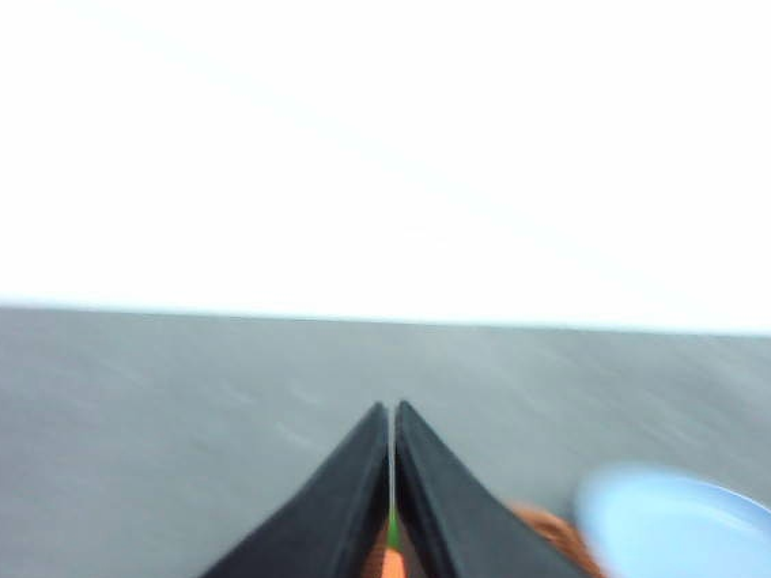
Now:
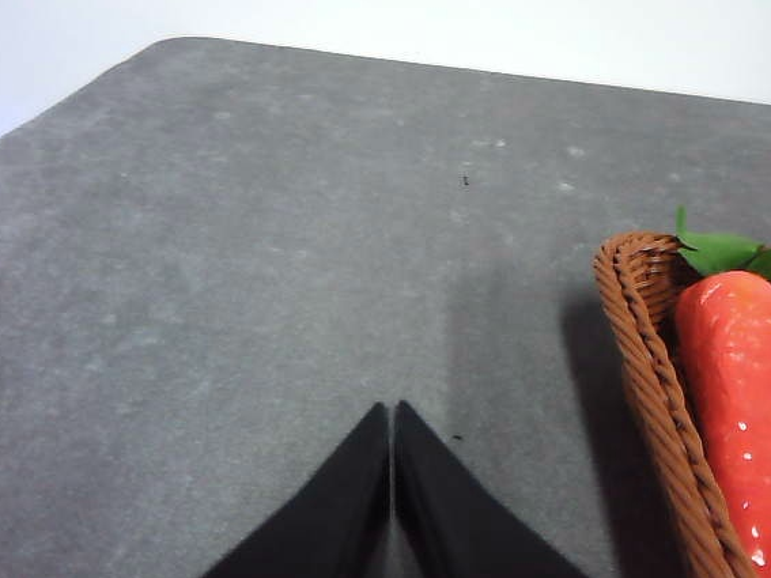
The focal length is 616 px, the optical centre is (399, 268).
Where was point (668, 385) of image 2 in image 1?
out of view
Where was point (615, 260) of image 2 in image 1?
hidden
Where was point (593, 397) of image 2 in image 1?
out of view
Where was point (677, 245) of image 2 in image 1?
hidden
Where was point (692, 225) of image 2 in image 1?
hidden
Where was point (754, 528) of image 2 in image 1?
out of view
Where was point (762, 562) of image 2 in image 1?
out of view
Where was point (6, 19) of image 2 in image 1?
out of view
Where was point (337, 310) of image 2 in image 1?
out of view
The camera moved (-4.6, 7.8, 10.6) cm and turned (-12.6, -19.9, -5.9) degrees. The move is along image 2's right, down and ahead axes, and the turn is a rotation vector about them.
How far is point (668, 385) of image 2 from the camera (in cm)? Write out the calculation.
In image 1: out of view, so can't triangulate
Depth by eye: about 21.4 cm
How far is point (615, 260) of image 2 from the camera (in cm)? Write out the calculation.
In image 1: hidden, so can't triangulate
Depth by eye: about 28.2 cm
